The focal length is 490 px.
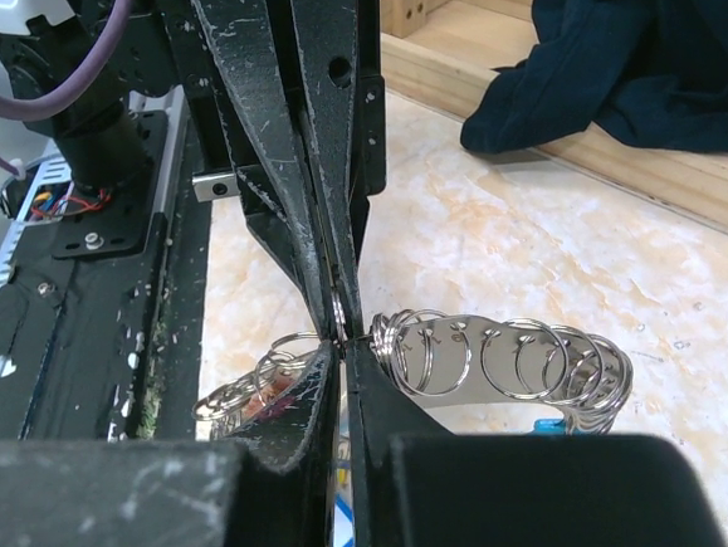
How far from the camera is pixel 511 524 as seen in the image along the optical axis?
3.1cm

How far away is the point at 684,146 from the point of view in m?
0.355

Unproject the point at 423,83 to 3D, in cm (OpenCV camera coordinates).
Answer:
(5.8, -18.7, 48.9)

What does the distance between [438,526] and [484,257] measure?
35.1cm

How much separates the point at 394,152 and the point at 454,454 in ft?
1.452

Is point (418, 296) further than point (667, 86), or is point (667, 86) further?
point (667, 86)

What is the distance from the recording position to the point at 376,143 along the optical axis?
197 millimetres

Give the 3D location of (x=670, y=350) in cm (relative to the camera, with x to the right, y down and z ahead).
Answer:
(19.6, 4.9, 31.3)

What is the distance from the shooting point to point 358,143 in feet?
0.612

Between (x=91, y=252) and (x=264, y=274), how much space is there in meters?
0.139

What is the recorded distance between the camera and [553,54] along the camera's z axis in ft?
1.261

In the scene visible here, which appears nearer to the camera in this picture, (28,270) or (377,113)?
(377,113)

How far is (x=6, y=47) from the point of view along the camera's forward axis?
0.320 metres

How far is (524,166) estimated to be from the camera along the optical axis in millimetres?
436

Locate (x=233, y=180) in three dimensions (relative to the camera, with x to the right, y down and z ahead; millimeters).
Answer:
(-53, -38, 200)

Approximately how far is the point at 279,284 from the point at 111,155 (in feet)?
0.610

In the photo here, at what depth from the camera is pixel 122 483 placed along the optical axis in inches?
1.25

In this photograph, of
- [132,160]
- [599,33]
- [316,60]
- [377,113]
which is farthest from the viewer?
[132,160]

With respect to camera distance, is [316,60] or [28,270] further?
[28,270]

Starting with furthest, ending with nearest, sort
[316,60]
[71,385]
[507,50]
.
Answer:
[507,50] → [71,385] → [316,60]

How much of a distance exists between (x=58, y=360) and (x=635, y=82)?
0.469 metres

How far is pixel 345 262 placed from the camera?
5.77 inches

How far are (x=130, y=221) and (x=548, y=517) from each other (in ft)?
1.386
